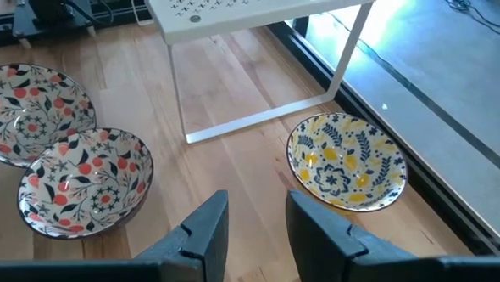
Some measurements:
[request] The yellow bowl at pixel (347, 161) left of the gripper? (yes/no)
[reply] no
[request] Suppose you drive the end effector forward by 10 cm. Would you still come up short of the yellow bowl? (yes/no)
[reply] yes
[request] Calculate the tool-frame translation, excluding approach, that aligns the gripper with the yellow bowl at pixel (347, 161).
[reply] 12.1 cm to the right, 6.7 cm down
